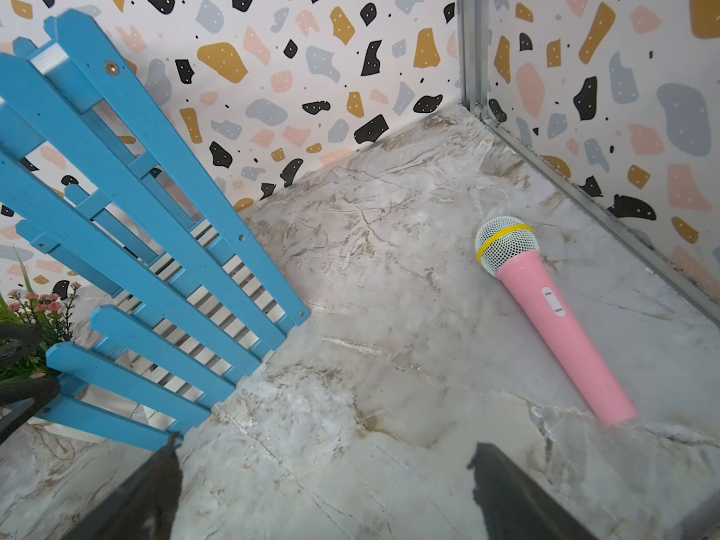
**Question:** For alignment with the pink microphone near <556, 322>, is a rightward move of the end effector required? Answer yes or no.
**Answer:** Yes

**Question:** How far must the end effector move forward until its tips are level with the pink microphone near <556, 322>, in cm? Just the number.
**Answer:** 15.0

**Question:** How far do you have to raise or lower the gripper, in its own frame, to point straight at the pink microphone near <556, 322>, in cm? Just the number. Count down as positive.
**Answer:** 5.3

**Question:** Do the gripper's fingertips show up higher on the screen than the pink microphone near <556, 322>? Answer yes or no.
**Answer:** No

